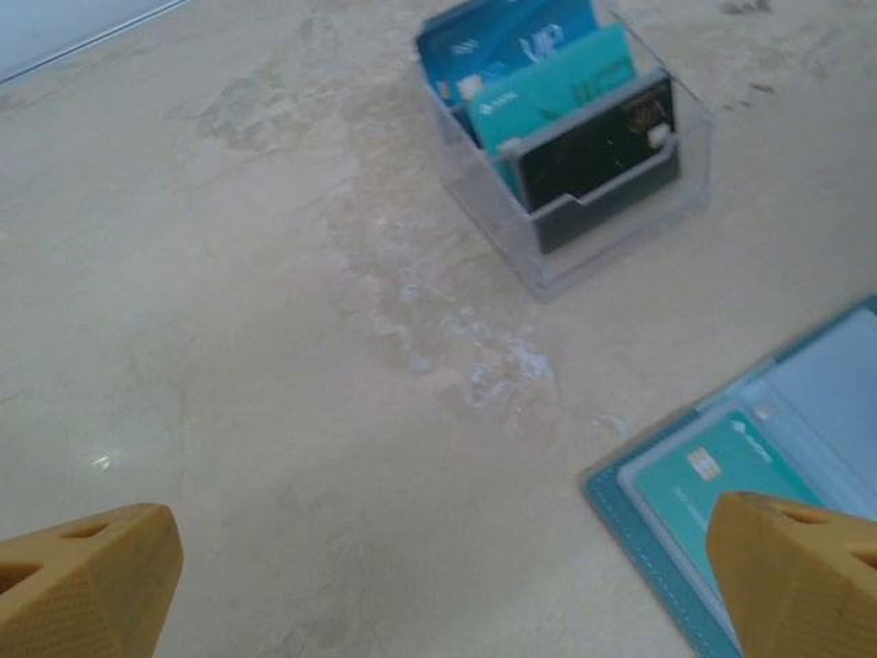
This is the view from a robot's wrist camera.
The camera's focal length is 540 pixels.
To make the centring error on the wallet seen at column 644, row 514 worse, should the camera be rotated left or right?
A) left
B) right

A

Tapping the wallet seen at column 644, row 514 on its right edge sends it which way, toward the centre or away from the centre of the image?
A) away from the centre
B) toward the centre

B

